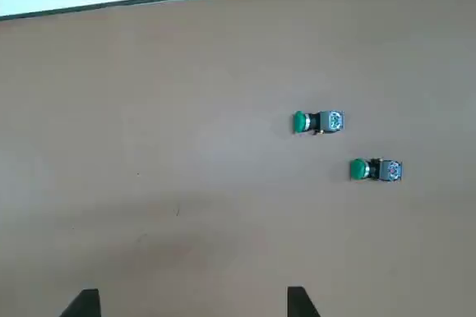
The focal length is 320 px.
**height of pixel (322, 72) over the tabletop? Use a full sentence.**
Relative to the tabletop, the height of pixel (322, 72) is 0.0 in.

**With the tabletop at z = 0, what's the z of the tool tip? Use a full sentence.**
The fingertips are 16.3 in off the tabletop.

